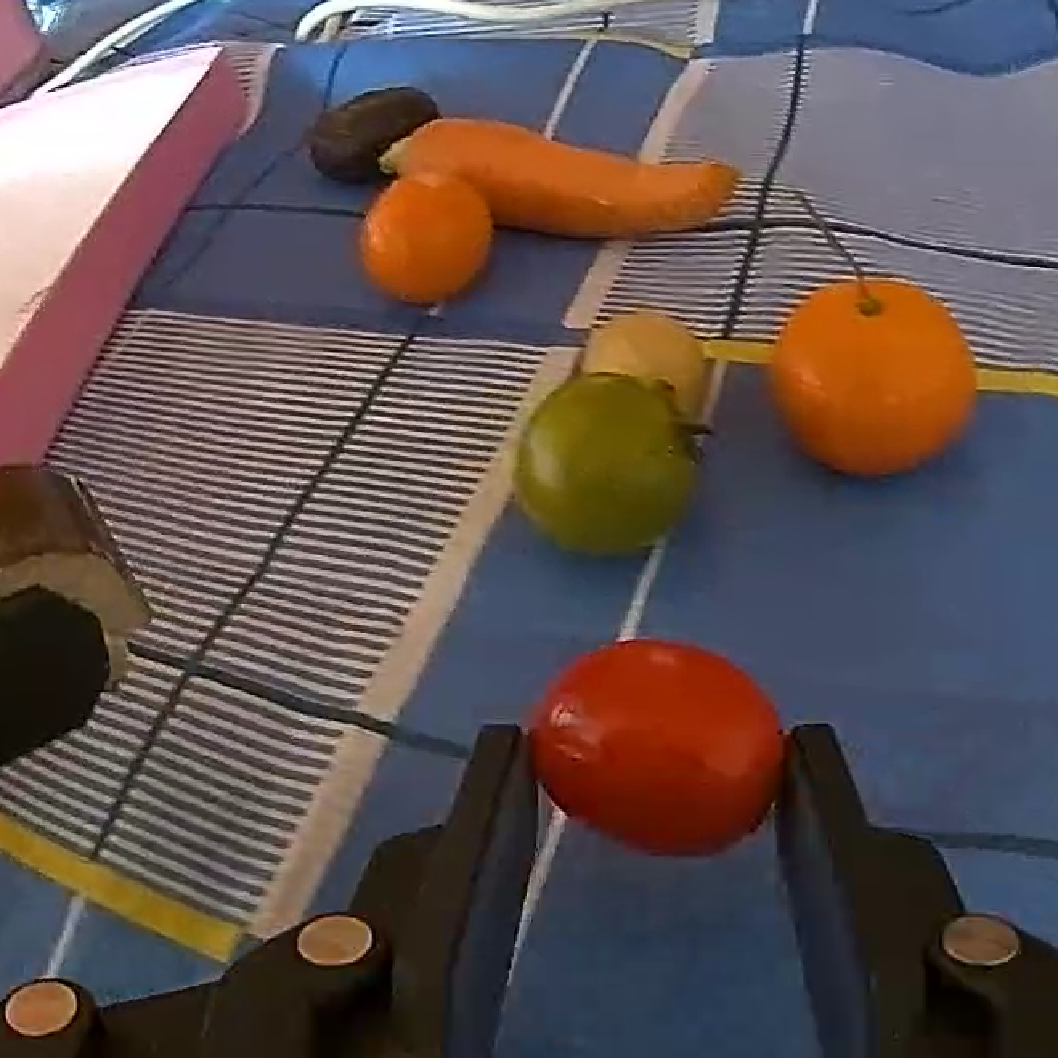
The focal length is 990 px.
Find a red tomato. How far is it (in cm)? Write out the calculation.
Pixel: (652, 740)
Edges: (612, 837), (708, 652)
Size in pixels = √((708 − 612)² + (837 − 652)²) = 208 px
True size ≈ 2.4 cm
Distance = focal length × true size ÷ size in pixels = 990 × 2.4 ÷ 208 = 11.4 cm
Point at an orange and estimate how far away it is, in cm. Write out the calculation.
Pixel: (875, 378)
Edges: (842, 282), (905, 470)
Size in pixels = √((905 − 842)² + (470 − 282)²) = 198 px
True size ≈ 3.8 cm
Distance = focal length × true size ÷ size in pixels = 990 × 3.8 ÷ 198 = 19.0 cm
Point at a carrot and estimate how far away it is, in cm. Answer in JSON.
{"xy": [562, 190], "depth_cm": 25.3}
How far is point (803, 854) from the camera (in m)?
0.10
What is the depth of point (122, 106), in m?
0.33
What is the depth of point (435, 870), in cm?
8.9
